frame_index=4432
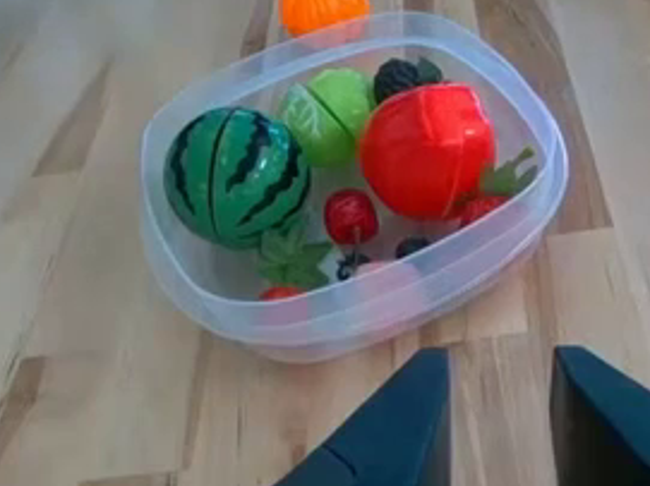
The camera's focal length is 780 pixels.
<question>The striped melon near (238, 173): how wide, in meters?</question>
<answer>About 0.057 metres</answer>
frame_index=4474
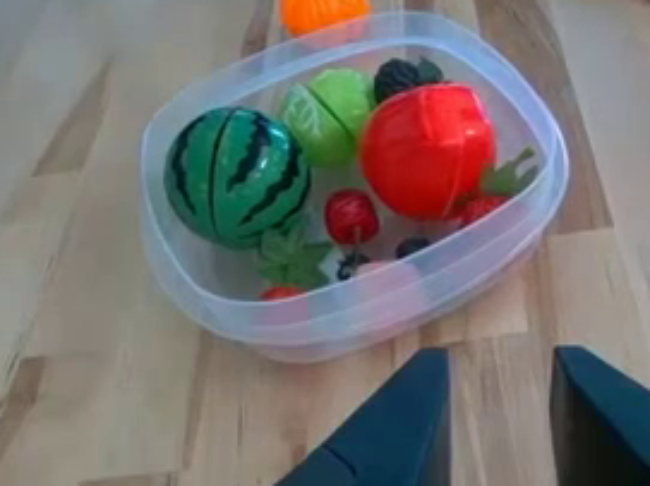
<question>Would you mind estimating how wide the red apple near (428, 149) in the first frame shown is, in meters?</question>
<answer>About 0.055 metres</answer>
